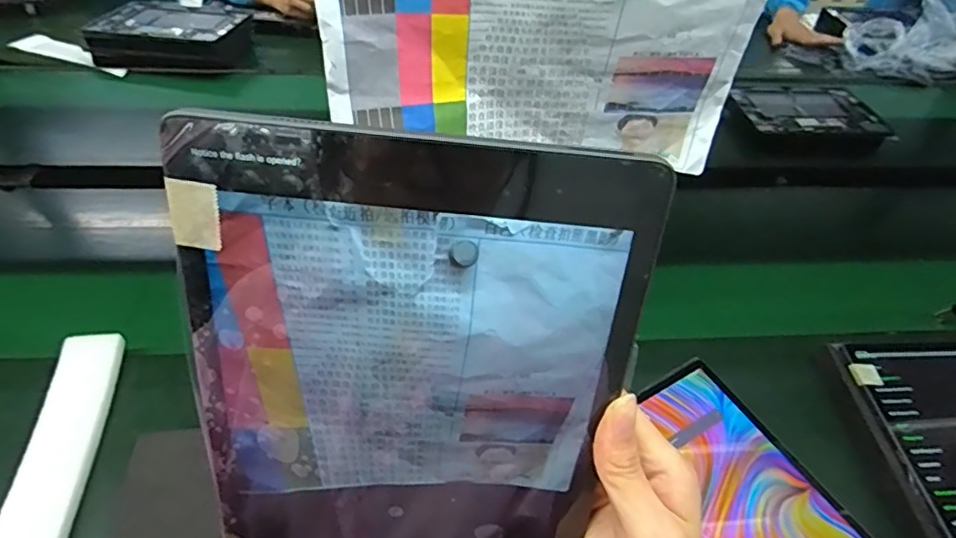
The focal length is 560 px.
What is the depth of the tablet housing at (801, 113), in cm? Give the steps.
Endpoints: (729, 94), (893, 135)
Actual size ≈ 32.3 cm
Size in the image = sqrt((893 - 729)^2 + (135 - 94)^2) = 169 px
Distance from the camera = focal length * actual size / size in the image = 560 * 32.3 / 169 = 107.0 cm
